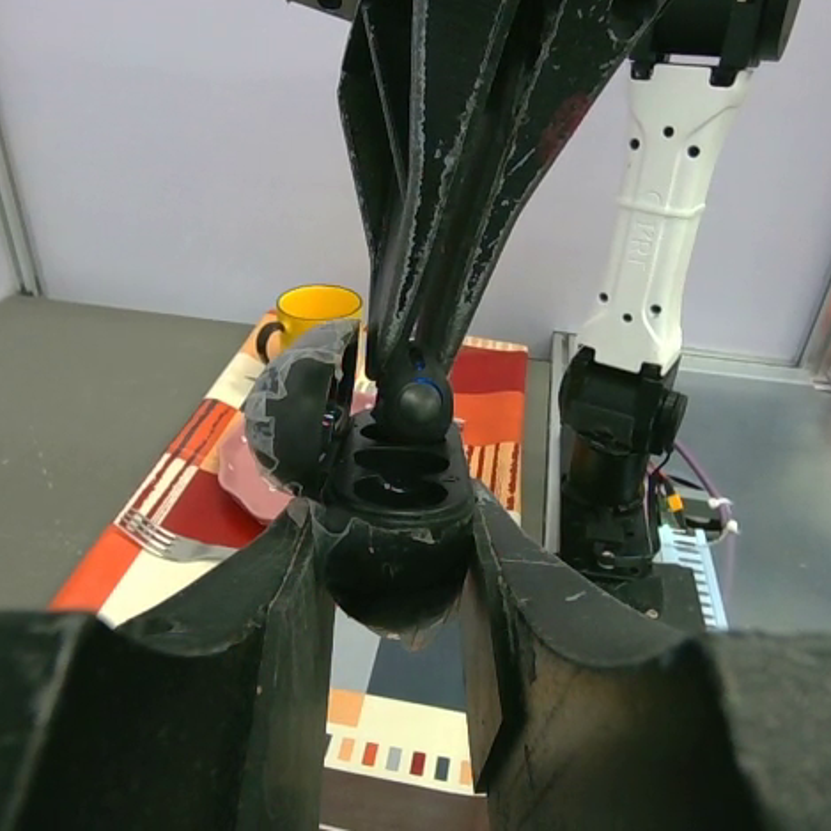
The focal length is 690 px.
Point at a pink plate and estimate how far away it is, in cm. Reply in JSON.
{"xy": [238, 477], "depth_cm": 58.2}
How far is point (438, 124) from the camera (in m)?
0.119
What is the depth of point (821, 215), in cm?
71.9
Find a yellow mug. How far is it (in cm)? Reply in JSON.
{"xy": [305, 307], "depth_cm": 72.7}
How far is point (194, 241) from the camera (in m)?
0.889
